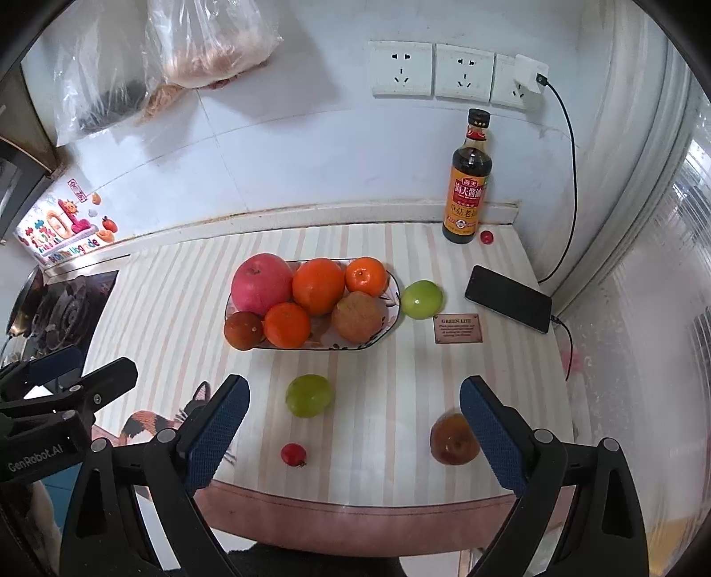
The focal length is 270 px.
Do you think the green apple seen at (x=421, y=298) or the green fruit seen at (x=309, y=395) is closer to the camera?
green fruit

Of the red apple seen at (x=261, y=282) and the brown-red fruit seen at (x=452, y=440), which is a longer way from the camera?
red apple

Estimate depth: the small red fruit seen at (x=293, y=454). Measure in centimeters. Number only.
29.7

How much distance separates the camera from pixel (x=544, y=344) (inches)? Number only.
14.2

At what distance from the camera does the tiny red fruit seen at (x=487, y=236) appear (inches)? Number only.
17.9

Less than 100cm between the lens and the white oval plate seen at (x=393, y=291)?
Yes.

